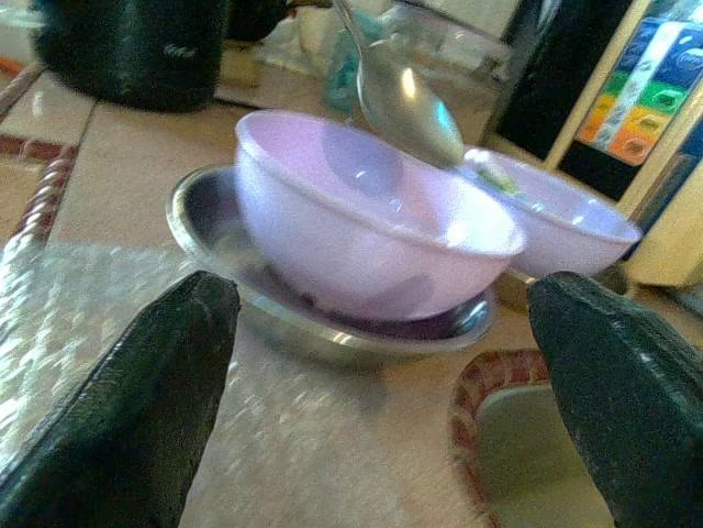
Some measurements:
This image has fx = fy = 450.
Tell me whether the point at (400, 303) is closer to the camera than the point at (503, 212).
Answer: Yes.
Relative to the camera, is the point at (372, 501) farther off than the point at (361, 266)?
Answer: No.
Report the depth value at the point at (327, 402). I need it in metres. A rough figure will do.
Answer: 0.17 metres.
